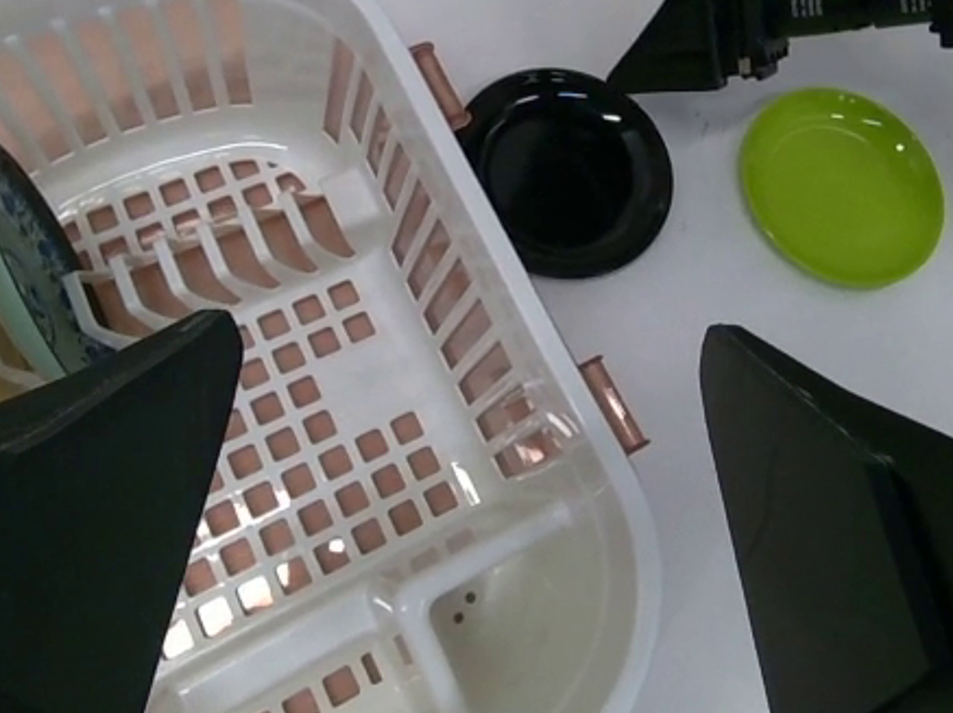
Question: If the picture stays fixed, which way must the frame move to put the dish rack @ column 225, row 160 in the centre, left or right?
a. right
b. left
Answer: b. left

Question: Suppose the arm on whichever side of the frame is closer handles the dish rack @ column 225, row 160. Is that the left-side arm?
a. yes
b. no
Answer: a. yes

